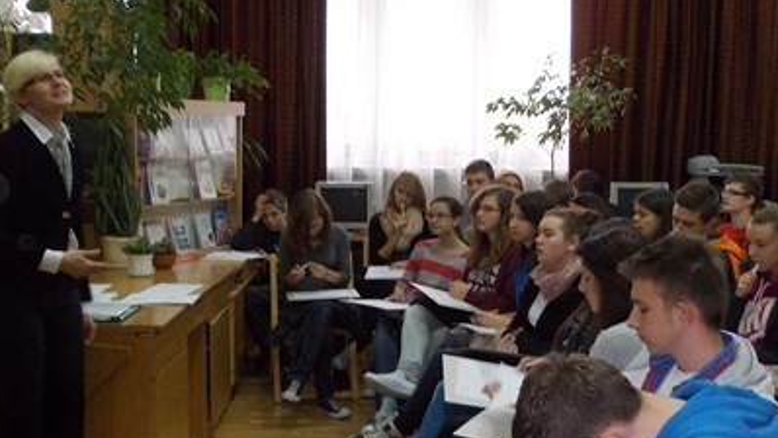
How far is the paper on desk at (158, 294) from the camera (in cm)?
418.4
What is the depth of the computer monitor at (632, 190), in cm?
717.2
